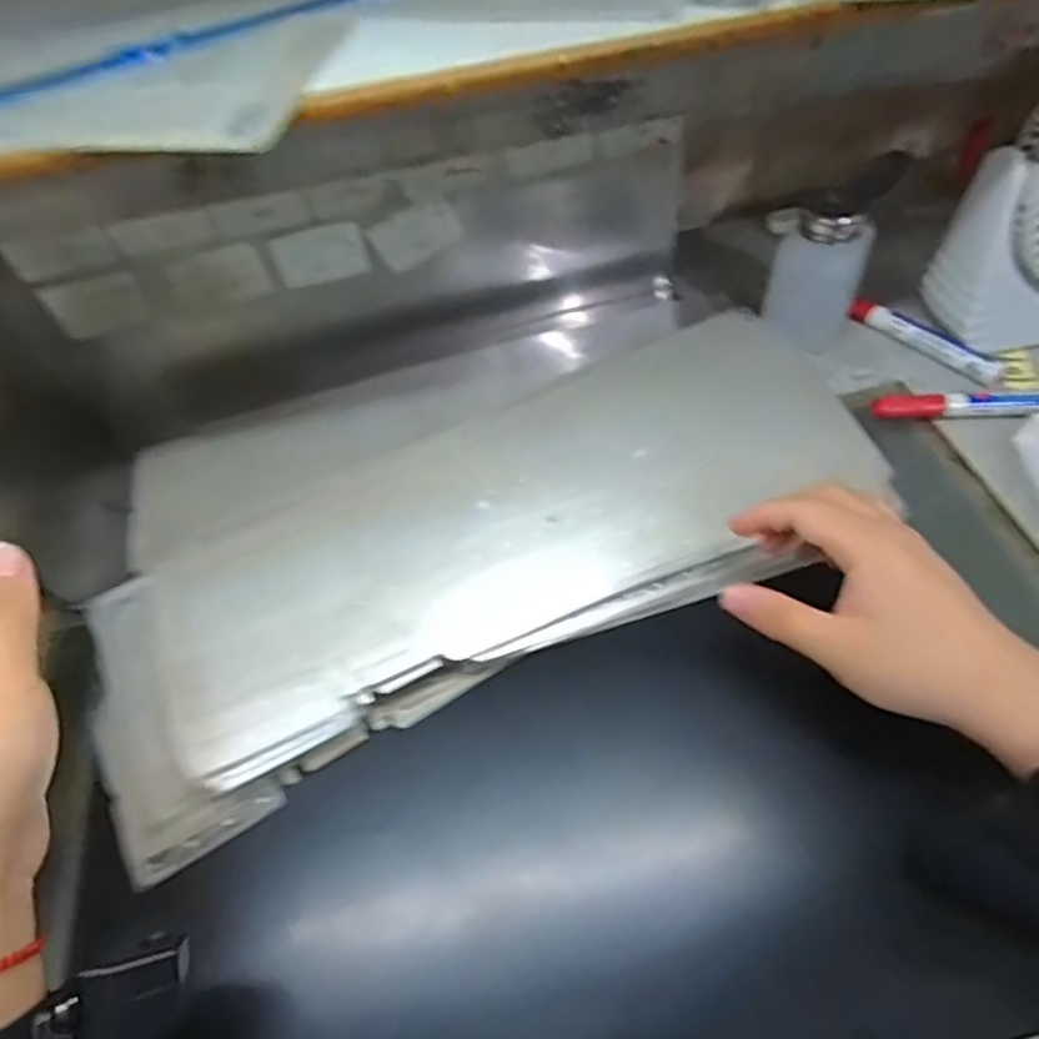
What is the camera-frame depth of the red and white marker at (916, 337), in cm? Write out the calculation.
Edges: (851, 304), (1000, 377)
Physical span parallel to the image plane ≈ 12.1 cm
Apparent span = √((1000 − 851)² + (377 − 304)²) = 166 px
Focal length ≈ 720 px
Depth = focal length × physical span / apparent span = 720 × 12.1 / 166 = 52.5 cm
